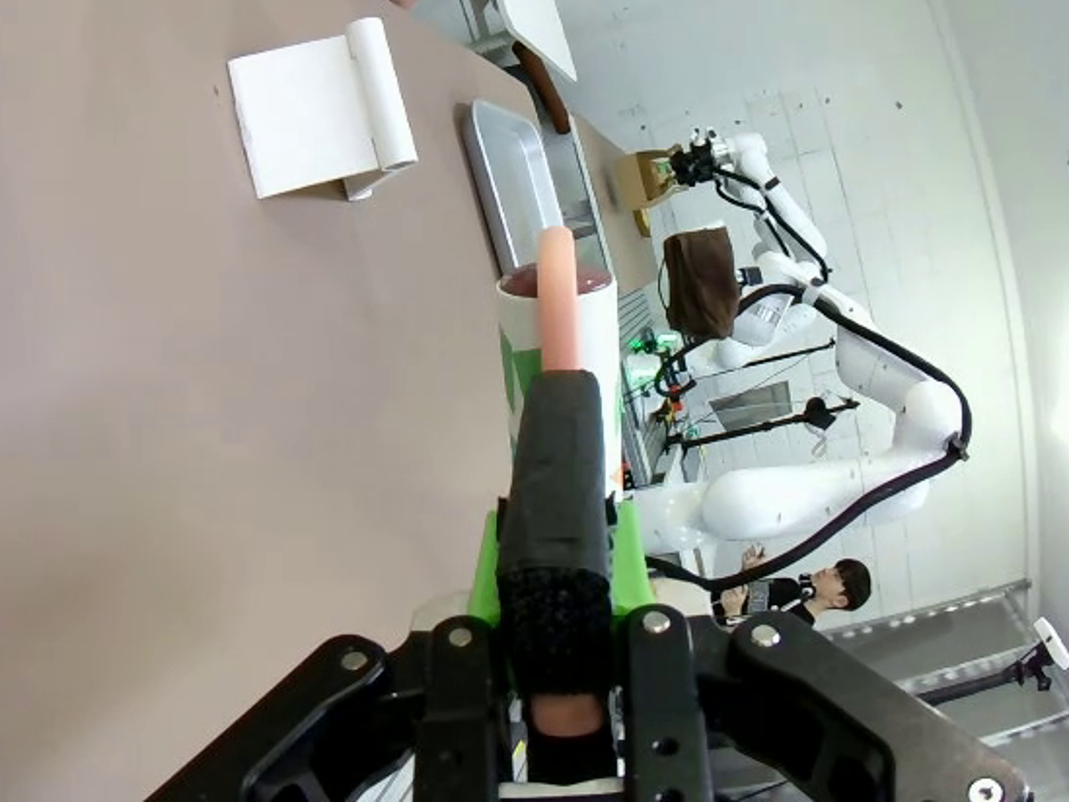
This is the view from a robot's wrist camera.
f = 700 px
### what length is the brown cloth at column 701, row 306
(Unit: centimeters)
16.0

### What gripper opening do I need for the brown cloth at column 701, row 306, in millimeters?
99

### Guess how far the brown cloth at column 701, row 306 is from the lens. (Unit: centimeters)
98.6

